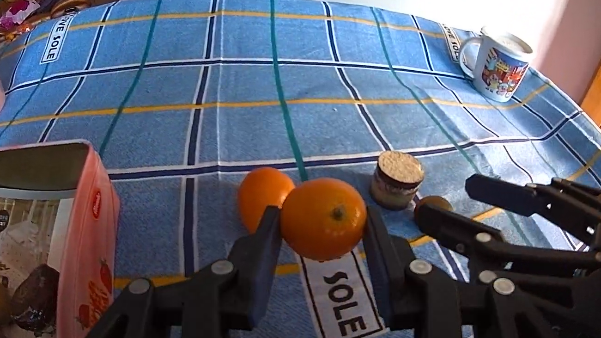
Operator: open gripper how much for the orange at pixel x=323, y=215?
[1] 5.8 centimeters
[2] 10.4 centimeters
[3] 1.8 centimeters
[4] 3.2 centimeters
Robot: 4
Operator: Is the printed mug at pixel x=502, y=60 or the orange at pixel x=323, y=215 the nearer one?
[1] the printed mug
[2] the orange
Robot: 2
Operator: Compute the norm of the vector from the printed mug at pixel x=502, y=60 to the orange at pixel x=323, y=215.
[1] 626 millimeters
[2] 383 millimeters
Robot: 2
